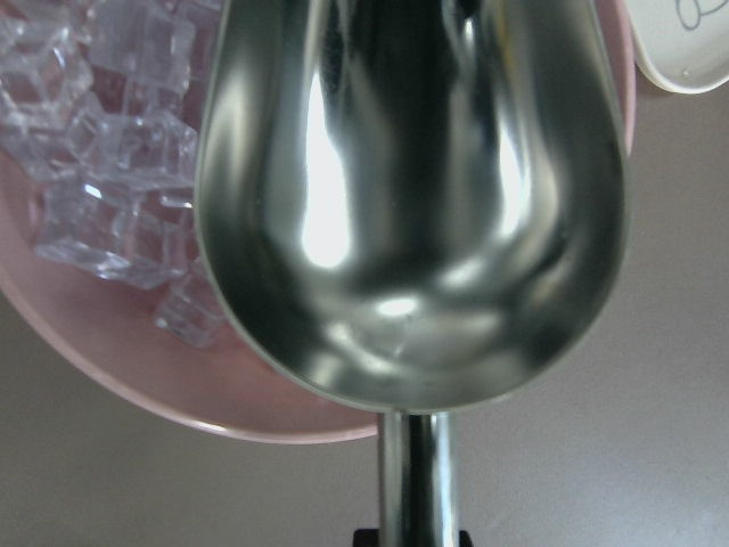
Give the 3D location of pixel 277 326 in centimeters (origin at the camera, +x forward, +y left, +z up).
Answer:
(12.1, 2.0, -1.3)

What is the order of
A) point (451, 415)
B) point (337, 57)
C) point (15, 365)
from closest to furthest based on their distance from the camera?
1. point (451, 415)
2. point (337, 57)
3. point (15, 365)

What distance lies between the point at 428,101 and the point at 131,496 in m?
0.237

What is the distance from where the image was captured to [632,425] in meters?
0.307

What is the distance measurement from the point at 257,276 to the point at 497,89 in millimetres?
75

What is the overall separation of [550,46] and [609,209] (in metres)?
0.042

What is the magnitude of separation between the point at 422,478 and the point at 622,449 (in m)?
0.250

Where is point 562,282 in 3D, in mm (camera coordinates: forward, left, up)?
(130, -48, -3)

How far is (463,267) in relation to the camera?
13.2cm

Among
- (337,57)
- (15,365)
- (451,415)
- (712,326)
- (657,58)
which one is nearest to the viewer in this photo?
(451,415)

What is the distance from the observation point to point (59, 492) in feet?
0.827

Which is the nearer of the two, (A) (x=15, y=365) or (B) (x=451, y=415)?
(B) (x=451, y=415)

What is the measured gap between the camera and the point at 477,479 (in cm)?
29.4

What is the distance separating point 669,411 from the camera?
0.310m

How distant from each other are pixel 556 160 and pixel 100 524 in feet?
0.875

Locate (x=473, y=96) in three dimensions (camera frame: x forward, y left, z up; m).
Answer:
(0.134, -0.027, 0.045)

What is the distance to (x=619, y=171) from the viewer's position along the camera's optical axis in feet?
0.420

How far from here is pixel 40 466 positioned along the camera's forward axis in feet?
0.814

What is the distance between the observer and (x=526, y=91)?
0.430 feet

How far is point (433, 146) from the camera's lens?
0.443 feet

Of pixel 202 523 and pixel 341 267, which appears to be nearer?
pixel 341 267

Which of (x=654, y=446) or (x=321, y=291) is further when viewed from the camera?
(x=654, y=446)
